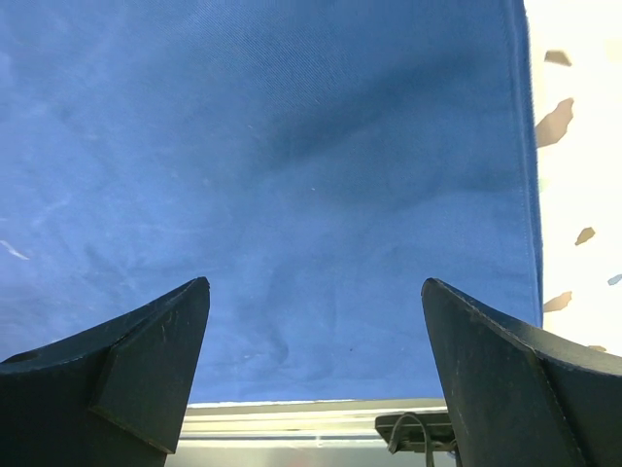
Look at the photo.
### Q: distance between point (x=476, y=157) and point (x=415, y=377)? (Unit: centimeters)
About 19.5 centimeters

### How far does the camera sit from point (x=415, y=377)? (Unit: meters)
About 0.292 meters

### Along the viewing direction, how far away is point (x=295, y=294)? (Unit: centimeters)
About 23.9 centimeters

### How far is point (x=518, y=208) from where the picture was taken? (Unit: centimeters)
About 17.1 centimeters

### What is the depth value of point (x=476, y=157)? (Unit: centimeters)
About 15.6 centimeters

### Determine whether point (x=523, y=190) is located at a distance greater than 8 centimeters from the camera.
Yep

